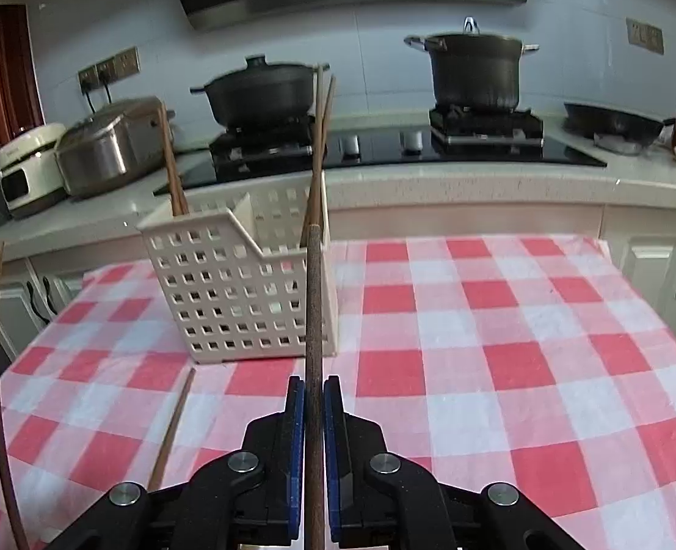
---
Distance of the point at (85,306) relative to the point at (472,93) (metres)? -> It comes to 0.776 m.
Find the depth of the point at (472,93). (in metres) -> The depth is 0.639 m.
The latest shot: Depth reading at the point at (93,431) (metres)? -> It's roughly 0.267 m from the lens.
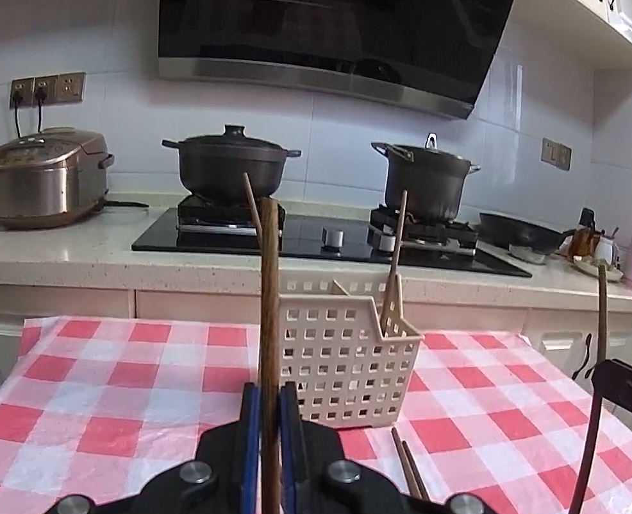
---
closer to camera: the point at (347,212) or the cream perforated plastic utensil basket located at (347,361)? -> The cream perforated plastic utensil basket located at (347,361) is in front.
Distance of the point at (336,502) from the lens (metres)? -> Roughly 0.070 m from the viewpoint.
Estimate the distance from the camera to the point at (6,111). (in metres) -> The point at (6,111) sits about 0.890 m away.
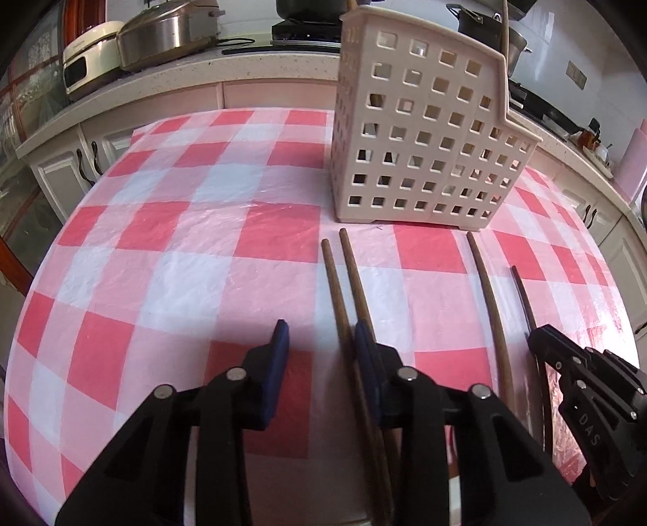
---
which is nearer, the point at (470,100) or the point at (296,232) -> Looks like the point at (470,100).
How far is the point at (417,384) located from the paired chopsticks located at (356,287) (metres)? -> ~0.086 m
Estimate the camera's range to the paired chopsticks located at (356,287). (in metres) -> Close to 0.153 m.
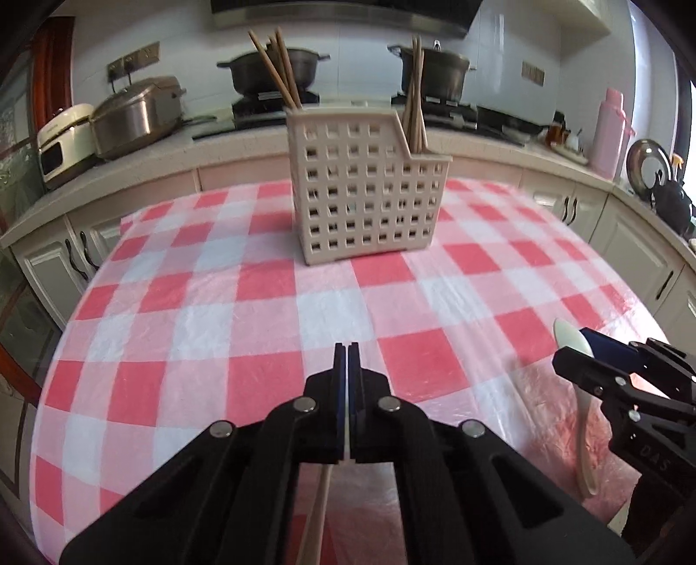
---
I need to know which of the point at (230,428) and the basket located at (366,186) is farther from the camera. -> The basket located at (366,186) is the farther one.
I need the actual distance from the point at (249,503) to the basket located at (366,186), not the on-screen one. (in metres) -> 0.229 m
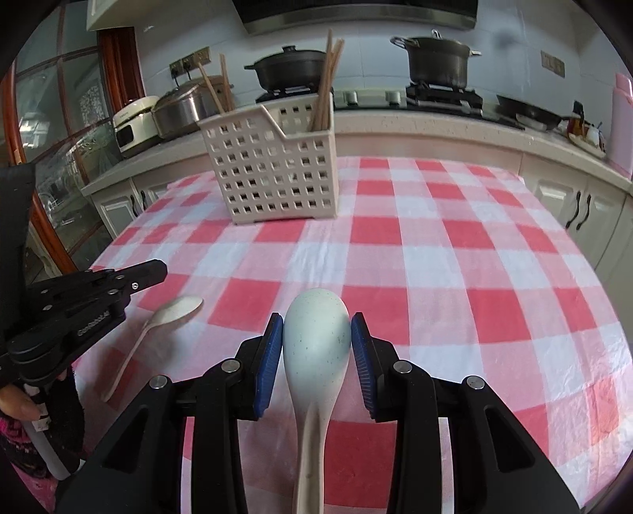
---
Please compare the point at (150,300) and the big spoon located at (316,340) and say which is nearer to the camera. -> The closer one is the big spoon located at (316,340).
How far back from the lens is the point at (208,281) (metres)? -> Maybe 0.240 m.
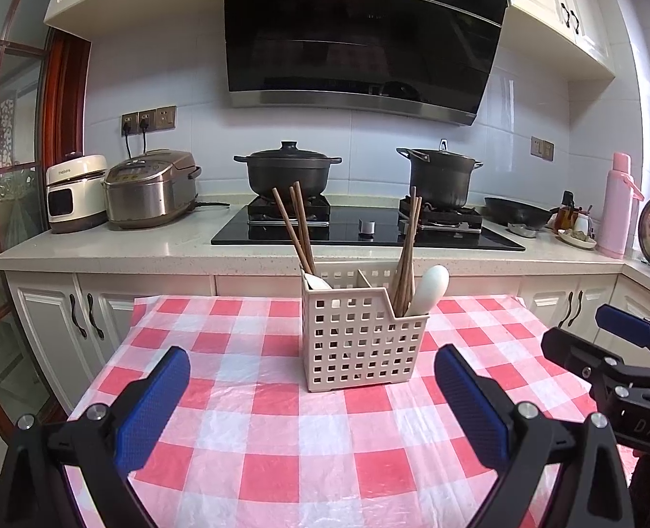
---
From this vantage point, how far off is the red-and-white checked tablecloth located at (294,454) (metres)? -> It's roughly 0.263 m from the lens.
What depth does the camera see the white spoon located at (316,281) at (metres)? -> It's roughly 0.329 m from the lens.
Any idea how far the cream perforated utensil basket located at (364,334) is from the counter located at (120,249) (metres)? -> Roughly 0.572 m in a straight line.
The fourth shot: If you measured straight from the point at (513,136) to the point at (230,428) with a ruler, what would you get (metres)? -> roughly 1.037 m
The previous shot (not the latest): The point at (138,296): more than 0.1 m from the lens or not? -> Yes.
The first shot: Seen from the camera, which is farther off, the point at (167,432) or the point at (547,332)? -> the point at (547,332)
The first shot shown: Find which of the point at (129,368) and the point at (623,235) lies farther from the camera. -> That's the point at (623,235).
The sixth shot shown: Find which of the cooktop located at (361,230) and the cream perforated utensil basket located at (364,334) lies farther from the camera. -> The cooktop is deeper.
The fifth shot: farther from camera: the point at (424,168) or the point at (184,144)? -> The point at (184,144) is deeper.
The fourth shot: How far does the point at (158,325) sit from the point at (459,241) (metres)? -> approx 0.346 m
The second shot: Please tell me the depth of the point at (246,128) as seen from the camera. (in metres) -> 1.091 m or so.
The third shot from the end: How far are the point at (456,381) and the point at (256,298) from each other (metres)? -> The distance is about 0.179 m.
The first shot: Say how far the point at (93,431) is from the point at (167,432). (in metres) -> About 0.082 m, straight-line.
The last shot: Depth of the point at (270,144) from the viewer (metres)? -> The depth is 1.037 m.
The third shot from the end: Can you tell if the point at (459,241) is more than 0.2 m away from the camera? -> Yes.
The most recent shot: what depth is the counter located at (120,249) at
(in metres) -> Depth: 0.563 m.
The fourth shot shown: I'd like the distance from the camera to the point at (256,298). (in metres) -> 0.232 m or so.
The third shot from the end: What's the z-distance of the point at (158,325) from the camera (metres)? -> That's 0.201 m.
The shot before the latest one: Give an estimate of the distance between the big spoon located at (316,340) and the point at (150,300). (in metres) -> That's roughly 0.224 m.
